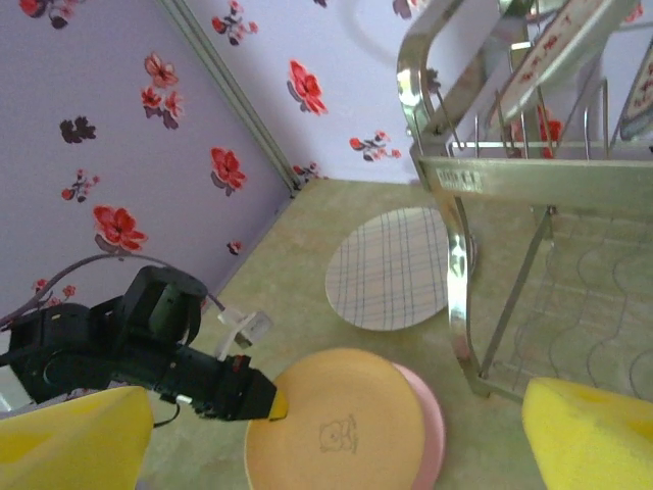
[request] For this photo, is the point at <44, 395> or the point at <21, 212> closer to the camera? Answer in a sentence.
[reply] The nearer one is the point at <44, 395>.
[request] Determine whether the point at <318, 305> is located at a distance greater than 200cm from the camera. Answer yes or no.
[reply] No.
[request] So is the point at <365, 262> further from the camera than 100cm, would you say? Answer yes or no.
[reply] No.
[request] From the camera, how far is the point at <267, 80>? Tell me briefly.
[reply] 81.7cm, roughly.
